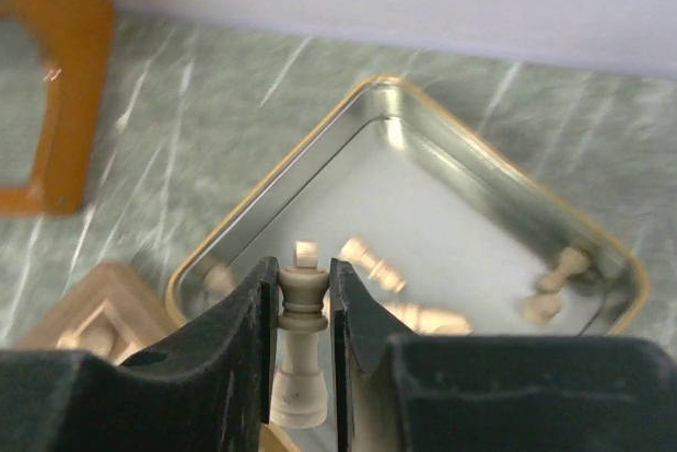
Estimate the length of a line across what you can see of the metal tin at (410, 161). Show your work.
True size ≈ 12.7 cm
Edge pixels: (406, 302), (413, 86)
Apparent size = √((413 − 406)² + (302 − 86)²) = 216 px
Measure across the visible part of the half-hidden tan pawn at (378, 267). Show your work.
True size ≈ 4.3 cm
Edge pixels: (345, 244), (404, 286)
Apparent size = √((404 − 345)² + (286 − 244)²) = 72 px
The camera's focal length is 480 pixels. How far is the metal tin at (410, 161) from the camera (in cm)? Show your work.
Distance from the camera = focal length × true size ÷ apparent size = 480 × 12.7 ÷ 216 = 28.2 cm
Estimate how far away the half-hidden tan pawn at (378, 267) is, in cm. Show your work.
Distance from the camera = focal length × true size ÷ apparent size = 480 × 4.3 ÷ 72 = 28.7 cm
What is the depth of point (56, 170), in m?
0.321
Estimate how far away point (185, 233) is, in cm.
32.7
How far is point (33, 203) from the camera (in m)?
0.321
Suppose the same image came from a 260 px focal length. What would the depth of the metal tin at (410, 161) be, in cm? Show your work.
Distance from the camera = focal length × true size ÷ apparent size = 260 × 12.7 ÷ 216 = 15.3 cm
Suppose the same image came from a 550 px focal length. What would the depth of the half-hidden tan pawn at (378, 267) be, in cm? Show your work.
Distance from the camera = focal length × true size ÷ apparent size = 550 × 4.3 ÷ 72 = 32.8 cm
